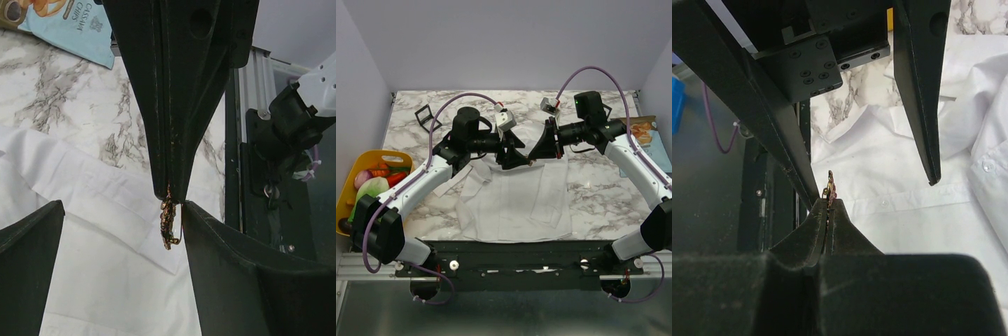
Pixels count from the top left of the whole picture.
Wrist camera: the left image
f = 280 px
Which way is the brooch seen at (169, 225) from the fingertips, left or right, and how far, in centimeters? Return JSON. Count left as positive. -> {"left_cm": -2.5}
